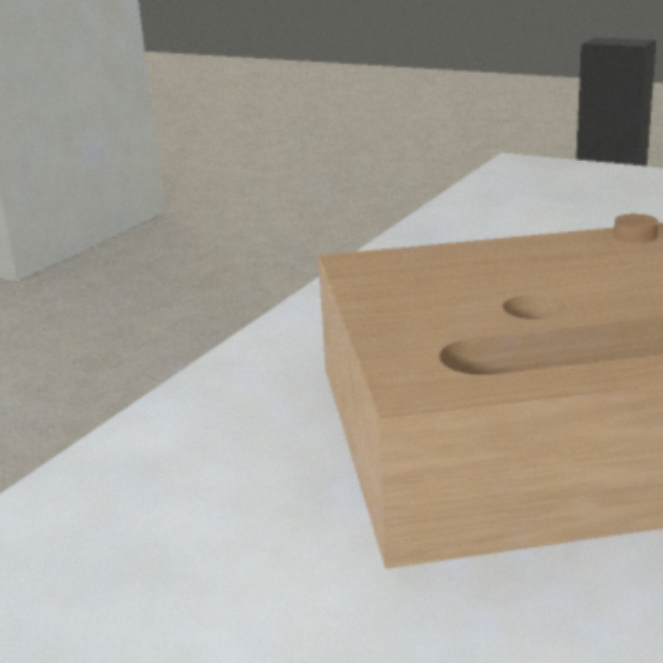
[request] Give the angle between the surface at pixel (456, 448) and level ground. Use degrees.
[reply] 90°
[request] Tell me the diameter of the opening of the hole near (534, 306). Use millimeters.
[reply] 26 millimetres
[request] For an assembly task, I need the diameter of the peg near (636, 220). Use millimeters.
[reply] 20 millimetres
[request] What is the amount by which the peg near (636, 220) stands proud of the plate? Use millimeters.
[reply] 8 millimetres
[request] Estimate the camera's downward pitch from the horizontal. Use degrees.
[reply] 24°
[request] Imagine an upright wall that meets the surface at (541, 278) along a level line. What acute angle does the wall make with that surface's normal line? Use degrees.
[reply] 0°
